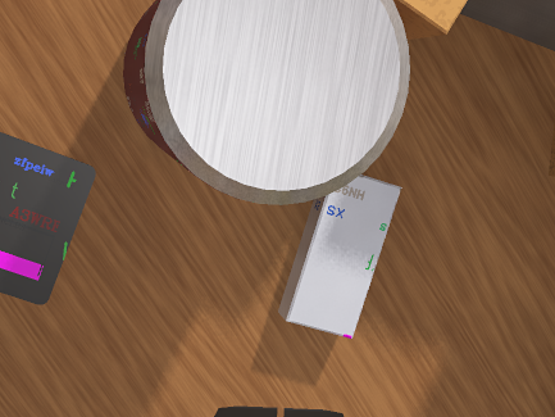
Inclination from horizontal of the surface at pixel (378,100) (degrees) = 0
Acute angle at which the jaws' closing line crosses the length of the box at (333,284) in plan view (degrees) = 74
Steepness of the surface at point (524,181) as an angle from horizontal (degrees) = 0
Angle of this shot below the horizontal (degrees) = 76
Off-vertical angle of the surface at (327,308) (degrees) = 90
